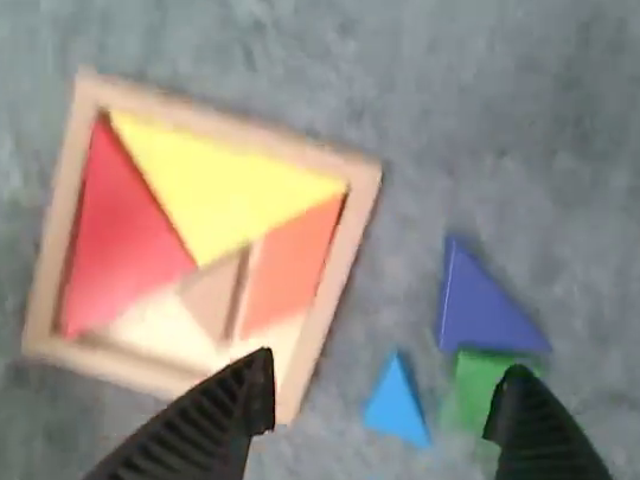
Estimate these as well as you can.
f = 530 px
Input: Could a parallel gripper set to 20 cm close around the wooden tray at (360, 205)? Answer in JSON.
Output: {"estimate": true}
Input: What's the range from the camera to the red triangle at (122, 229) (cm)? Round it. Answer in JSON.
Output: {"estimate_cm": 22}
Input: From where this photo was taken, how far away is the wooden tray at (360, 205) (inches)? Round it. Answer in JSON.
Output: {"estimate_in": 8}
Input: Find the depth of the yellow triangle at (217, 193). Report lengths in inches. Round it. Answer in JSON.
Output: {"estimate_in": 8}
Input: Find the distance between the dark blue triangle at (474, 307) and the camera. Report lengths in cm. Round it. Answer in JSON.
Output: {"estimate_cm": 22}
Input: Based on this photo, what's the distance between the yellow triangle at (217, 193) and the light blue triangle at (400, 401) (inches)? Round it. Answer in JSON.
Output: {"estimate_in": 5}
